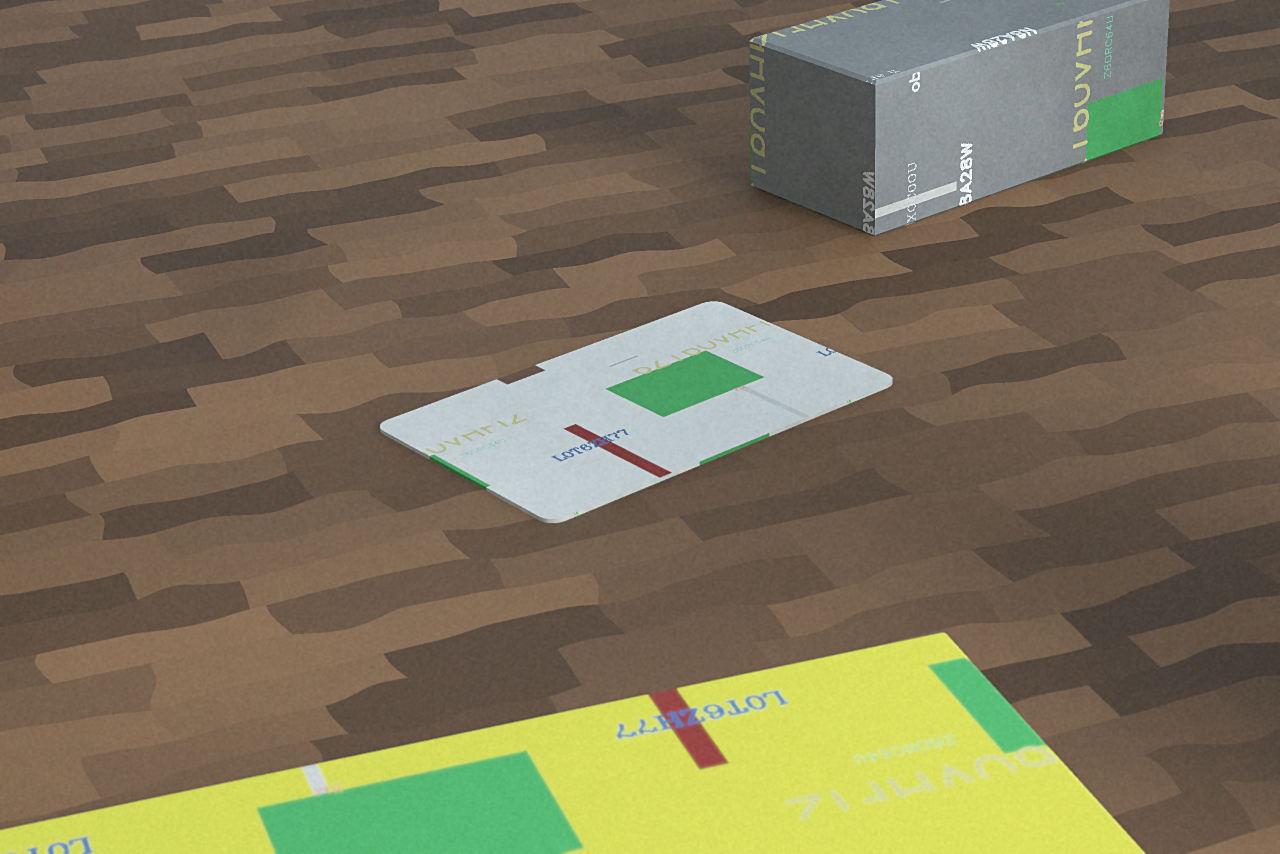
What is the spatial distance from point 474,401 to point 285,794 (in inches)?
9.16

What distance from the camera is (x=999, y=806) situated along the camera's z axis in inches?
12.38

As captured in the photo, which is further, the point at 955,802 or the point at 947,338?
the point at 947,338

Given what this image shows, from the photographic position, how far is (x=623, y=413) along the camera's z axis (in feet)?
1.778

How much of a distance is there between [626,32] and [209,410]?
238mm

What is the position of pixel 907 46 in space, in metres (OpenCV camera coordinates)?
(0.058, -0.083, 0.623)

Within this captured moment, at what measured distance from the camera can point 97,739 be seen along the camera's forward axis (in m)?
0.445

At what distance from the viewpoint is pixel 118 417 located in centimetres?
54.9

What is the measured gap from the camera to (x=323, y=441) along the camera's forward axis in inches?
21.14

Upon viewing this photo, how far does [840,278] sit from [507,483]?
0.371 ft

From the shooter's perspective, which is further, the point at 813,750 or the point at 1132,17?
the point at 1132,17

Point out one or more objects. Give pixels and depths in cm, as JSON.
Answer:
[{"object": "box", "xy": [949, 101], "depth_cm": 61.9}]

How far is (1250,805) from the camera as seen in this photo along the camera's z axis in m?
0.419

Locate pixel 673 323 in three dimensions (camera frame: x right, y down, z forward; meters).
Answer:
(0.007, -0.021, 0.579)

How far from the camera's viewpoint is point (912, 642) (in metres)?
0.347

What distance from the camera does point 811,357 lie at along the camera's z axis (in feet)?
1.845

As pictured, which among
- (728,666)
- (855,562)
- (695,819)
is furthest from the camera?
(855,562)

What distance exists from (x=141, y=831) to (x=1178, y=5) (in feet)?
1.670
